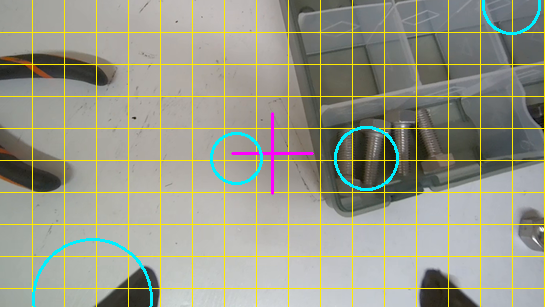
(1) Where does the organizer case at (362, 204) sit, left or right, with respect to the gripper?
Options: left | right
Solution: right
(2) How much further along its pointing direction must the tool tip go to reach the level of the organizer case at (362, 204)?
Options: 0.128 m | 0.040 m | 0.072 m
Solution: 0.072 m
